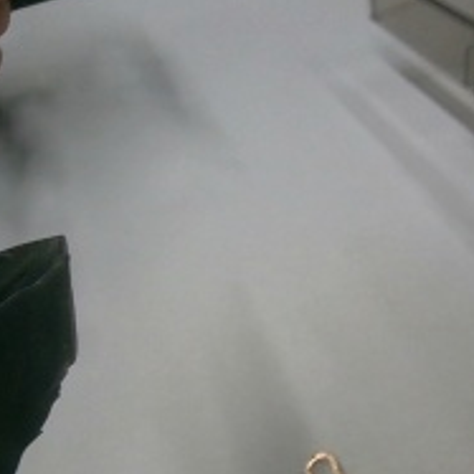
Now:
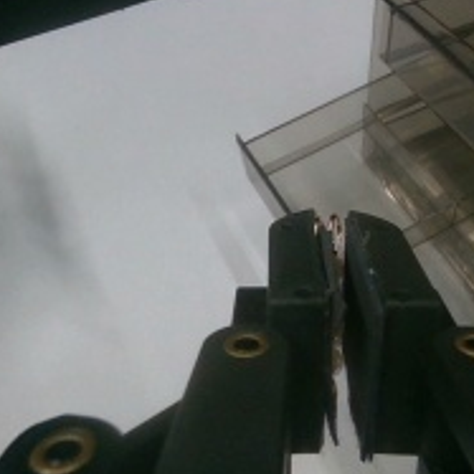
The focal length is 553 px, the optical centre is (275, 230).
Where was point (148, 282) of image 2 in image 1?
[268, 125]
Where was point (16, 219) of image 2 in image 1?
[133, 90]
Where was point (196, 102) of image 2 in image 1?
[303, 4]
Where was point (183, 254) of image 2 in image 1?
[302, 104]
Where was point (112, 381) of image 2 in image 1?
[237, 198]
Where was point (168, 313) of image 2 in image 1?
[291, 145]
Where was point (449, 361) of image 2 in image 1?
on the gripper
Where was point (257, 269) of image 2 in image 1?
[379, 111]
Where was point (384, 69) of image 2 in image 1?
out of view
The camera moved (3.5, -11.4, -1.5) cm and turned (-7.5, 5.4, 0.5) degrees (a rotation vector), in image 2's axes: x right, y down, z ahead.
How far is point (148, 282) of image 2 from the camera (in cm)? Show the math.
Same point in image 1: (268, 125)
Lens distortion: small
Corrected for the turn = (268, 125) rotated by (7.5, -5.4, -0.5) degrees = (213, 47)
Shift in y = 47 - 282 = -235 px
Pixels from centre = 47 - 230 = -183 px
Depth = (focal length * move down - pixels from centre * move ahead) / shift = (553 * (-11.4) - (-183) * (-1.5)) / (-235) = (-6304.2 - 274.5) / (-235) = -6578.7 / (-235) = 28.0 cm
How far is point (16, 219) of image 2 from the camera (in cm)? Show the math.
Same point in image 1: (133, 90)
Lens distortion: small
Corrected for the turn = (133, 90) rotated by (7.5, -5.4, -0.5) degrees = (66, 6)
Shift in y = 6 - 219 = -213 px
Pixels from centre = 6 - 230 = -224 px
Depth = (focal length * move down - pixels from centre * move ahead) / shift = (553 * (-11.4) - (-224) * (-1.5)) / (-213) = (-6304.2 - 336) / (-213) = -6640.2 / (-213) = 31.2 cm
